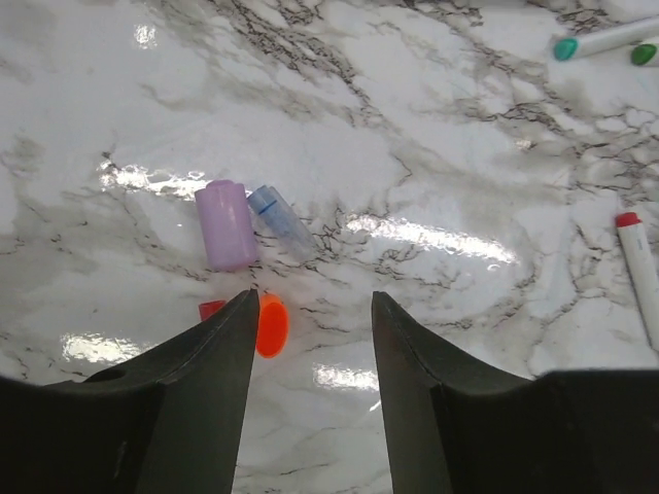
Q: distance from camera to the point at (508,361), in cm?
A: 24.4 centimeters
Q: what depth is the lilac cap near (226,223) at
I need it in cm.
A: 19.0 centimeters
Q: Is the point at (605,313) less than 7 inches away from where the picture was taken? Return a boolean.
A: false
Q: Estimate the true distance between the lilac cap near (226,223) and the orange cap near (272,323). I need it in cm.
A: 5.2 centimeters
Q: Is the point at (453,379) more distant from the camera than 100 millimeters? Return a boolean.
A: false
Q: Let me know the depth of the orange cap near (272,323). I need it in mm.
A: 188 millimeters
